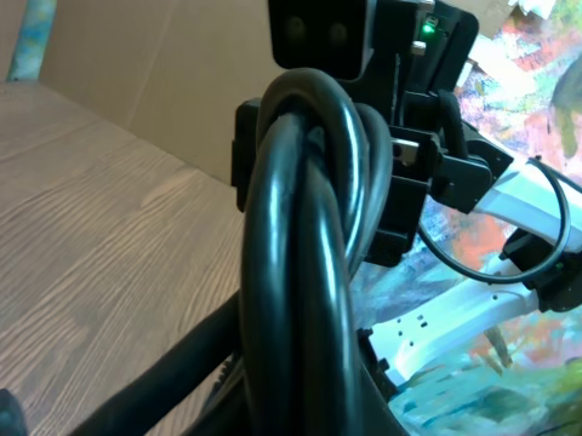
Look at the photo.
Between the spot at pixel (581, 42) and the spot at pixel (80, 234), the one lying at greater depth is the spot at pixel (581, 42).
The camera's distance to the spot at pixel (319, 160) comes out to 8.3 cm.
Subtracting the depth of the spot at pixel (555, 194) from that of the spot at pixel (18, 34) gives 48.8 cm.
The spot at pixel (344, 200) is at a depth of 8.0 cm.
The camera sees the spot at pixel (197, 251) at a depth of 73.2 cm.
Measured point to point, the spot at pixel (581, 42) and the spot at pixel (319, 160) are 96.5 cm apart.
